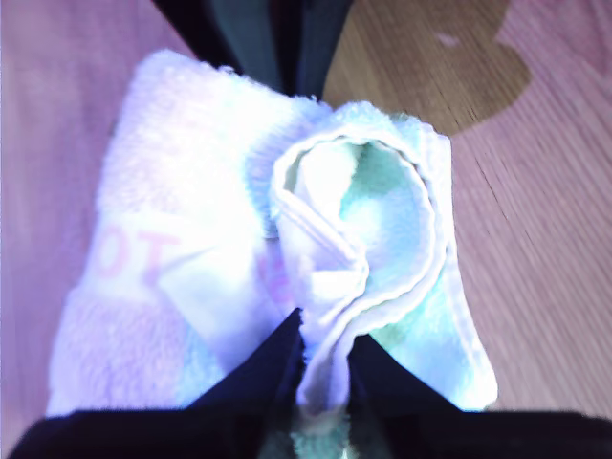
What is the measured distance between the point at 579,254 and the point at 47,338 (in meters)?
0.193

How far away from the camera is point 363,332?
0.111 metres

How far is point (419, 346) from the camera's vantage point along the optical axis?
13.9 cm

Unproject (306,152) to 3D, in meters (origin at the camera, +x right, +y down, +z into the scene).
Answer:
(-0.002, -0.024, 0.132)

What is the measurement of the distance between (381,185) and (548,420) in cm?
9.8

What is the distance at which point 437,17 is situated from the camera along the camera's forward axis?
201mm

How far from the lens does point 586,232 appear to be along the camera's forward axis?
0.555 ft

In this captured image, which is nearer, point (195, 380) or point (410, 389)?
point (410, 389)

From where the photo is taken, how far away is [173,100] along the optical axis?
134 millimetres

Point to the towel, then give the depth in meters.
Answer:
[190, 240], 0.127 meters

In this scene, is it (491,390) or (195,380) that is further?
(491,390)

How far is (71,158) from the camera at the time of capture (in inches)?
6.60

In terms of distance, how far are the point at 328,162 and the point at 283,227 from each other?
0.99 inches

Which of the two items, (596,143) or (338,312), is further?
(596,143)

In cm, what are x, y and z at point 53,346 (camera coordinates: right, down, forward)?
(-8.6, 3.8, 14.4)

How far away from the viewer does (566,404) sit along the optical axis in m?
0.147

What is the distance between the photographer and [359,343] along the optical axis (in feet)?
0.346

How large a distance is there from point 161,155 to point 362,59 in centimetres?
10.5
